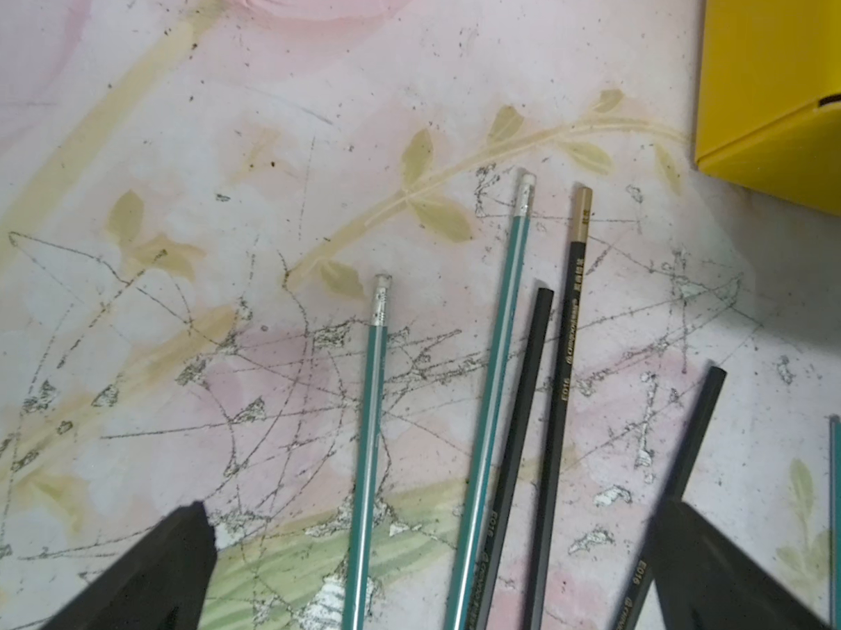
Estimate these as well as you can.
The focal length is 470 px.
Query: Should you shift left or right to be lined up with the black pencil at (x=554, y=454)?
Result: Going by the photo, right.
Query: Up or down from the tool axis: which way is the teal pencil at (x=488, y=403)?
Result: Move the gripper down.
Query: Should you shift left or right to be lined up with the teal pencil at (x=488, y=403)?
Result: Going by the photo, right.
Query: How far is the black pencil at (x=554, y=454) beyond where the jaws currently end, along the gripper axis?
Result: Looks like 0.078 m.
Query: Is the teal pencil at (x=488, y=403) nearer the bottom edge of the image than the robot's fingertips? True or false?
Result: False.
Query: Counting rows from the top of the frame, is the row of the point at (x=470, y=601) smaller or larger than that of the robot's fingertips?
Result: The row number is larger for the point at (x=470, y=601).
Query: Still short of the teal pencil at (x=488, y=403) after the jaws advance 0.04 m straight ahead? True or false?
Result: True.
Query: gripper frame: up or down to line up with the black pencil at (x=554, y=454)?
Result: It's down in the gripper's frame.
